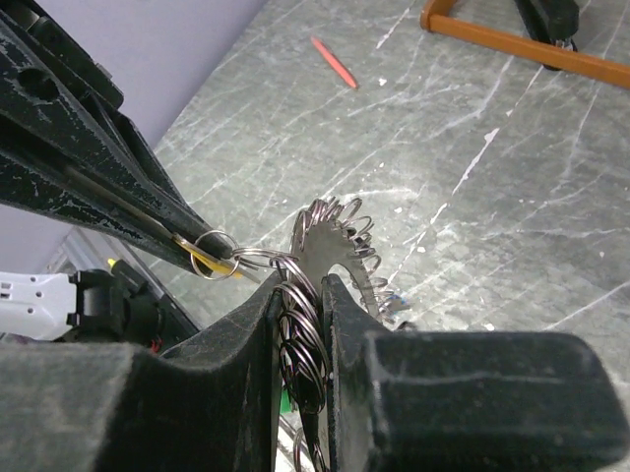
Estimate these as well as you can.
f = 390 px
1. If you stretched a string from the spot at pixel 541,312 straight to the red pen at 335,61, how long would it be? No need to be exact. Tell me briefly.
Straight line: 0.45 m.
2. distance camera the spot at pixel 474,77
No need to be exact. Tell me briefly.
Close to 0.50 m.
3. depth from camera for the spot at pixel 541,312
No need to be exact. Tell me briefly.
0.39 m.
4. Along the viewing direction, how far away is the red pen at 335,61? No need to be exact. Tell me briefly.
About 0.60 m from the camera.
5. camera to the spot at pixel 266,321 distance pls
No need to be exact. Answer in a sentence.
I'd say 0.10 m.
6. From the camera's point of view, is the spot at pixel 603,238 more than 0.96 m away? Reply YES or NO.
NO
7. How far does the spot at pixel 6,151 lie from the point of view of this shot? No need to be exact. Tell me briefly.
0.10 m.
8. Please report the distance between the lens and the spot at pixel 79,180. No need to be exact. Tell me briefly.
Around 0.12 m.
